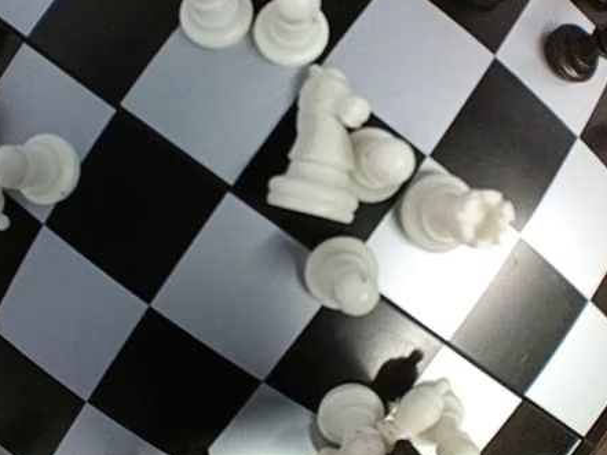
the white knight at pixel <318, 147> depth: 9 cm
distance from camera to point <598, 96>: 11 cm
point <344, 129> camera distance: 9 cm
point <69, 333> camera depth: 10 cm
